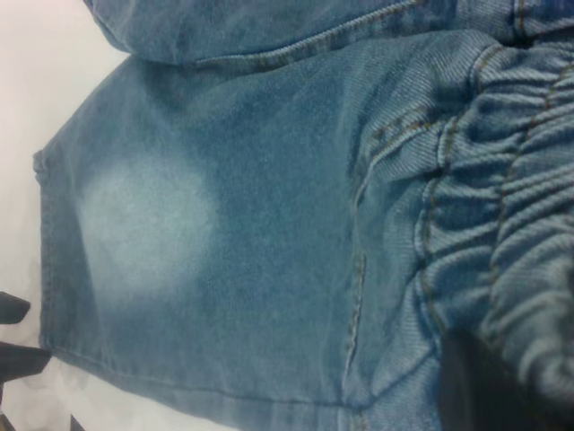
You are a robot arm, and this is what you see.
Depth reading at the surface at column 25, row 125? 54.2 centimeters
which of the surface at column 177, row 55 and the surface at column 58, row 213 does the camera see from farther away the surface at column 58, row 213
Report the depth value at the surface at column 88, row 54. 45.0 centimeters
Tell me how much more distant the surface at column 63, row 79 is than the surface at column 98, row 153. 7.0 centimeters
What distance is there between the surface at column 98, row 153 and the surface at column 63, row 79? 11.5 centimeters
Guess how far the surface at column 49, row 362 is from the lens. 48.5 centimeters
